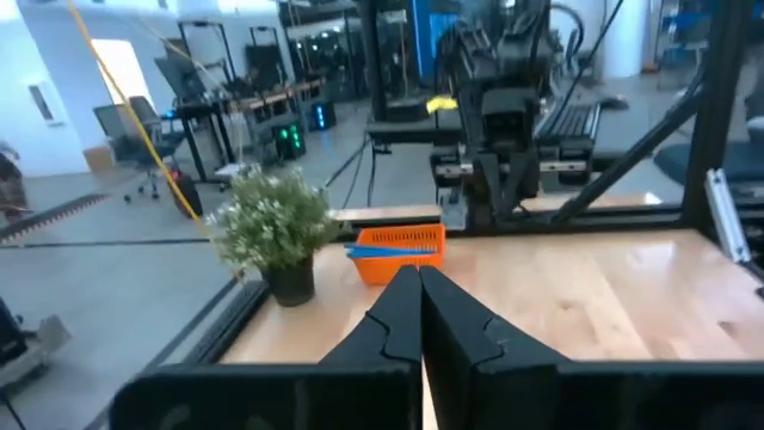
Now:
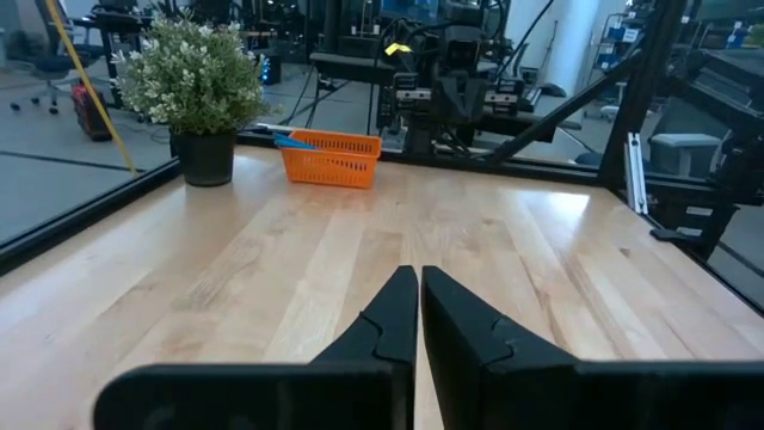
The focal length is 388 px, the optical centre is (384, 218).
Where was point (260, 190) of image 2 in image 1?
[342, 301]
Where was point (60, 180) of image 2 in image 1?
[169, 260]
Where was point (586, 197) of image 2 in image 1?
[670, 247]
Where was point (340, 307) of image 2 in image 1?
out of view
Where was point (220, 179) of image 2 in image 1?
[305, 297]
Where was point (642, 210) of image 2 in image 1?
[742, 257]
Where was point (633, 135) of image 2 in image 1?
[714, 172]
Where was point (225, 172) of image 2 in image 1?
[308, 290]
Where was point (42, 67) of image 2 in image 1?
[142, 161]
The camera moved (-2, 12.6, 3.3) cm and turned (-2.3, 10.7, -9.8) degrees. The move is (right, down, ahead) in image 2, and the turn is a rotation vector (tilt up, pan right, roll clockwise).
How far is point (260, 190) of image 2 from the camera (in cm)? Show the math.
In image 1: (342, 301)
Lens distortion: small
Without the rotation = (342, 301) rotated by (2.3, -10.7, 9.8) degrees = (254, 273)
Disparity in y = 273 - 190 = 83 px
Pixels from centre = 273 - 218 = 55 px
Depth = (focal length · move down - pixels from centre · move ahead) / disparity = (388 · 12.6 - 55 · 3.3) / 83 = (4888.8 - 181.5) / 83 = 4707.3 / 83 = 56.7 cm
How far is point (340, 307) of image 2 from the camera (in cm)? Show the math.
In image 1: out of view, so can't triangulate
Estimated depth ≈ 34.7 cm
